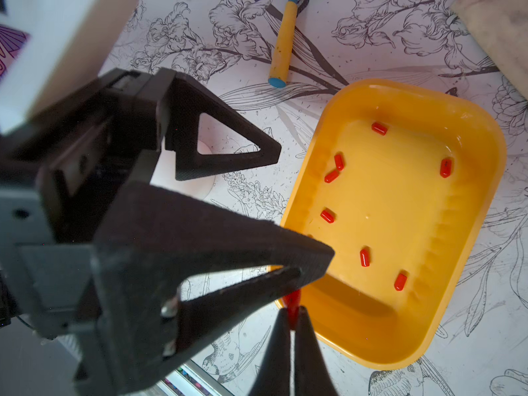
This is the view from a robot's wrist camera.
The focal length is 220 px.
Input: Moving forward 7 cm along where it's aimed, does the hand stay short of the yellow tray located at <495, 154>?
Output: Yep
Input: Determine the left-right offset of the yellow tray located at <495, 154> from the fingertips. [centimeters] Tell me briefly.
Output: 17 cm right to line up with the yellow tray located at <495, 154>.
